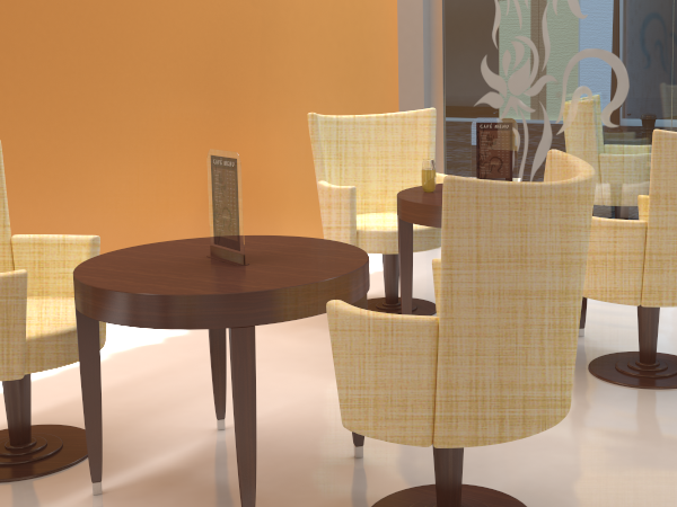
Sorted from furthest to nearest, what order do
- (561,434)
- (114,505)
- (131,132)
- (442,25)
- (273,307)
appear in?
(442,25) → (131,132) → (561,434) → (114,505) → (273,307)

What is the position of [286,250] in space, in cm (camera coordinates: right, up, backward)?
(-16, 1, -321)

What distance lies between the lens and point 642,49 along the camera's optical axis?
222 inches

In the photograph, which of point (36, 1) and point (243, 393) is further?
point (36, 1)

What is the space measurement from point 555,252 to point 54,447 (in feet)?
6.27

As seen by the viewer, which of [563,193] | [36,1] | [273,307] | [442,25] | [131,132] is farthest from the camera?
[442,25]

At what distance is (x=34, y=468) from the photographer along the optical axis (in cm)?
331

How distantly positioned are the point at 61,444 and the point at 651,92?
3.84 meters

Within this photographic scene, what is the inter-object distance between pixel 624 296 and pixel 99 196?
2.45 meters

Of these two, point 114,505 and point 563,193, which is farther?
point 114,505

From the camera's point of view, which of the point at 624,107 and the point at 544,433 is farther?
the point at 624,107

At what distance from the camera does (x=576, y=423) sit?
138 inches

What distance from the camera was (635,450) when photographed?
10.7 ft

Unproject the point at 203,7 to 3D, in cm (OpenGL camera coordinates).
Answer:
(-69, 126, -513)

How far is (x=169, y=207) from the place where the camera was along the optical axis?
510cm

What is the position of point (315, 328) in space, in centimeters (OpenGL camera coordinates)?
(-11, -36, -486)

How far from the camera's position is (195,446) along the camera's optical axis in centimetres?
345

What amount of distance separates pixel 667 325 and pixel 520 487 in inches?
78.7

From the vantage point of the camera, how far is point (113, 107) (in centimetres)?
475

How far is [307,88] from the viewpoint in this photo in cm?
586

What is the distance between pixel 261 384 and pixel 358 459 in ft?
2.85

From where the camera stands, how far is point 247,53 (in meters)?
5.43

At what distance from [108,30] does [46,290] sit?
1549 millimetres
